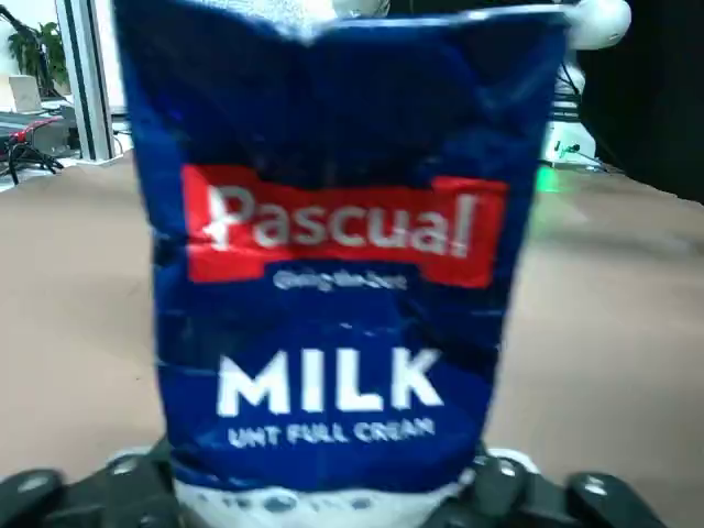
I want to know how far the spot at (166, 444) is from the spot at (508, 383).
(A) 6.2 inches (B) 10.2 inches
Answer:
B
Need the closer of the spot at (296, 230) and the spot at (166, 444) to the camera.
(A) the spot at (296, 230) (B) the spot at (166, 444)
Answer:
A
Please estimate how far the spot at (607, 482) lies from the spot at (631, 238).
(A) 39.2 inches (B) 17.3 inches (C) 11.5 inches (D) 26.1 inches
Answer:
D
